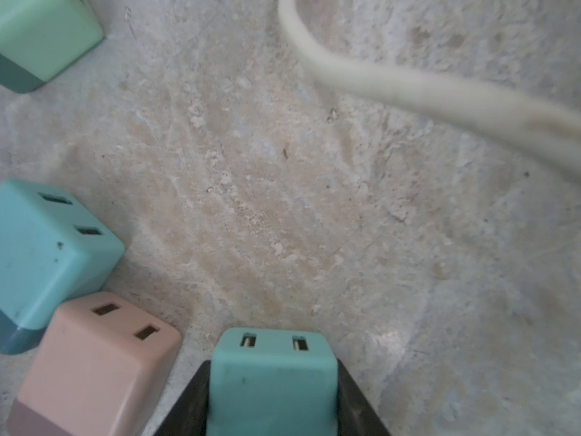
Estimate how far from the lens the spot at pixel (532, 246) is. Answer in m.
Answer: 0.099 m.
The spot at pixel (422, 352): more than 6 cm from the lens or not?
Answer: Yes.
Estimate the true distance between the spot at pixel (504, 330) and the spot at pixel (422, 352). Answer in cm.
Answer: 3.0 cm.
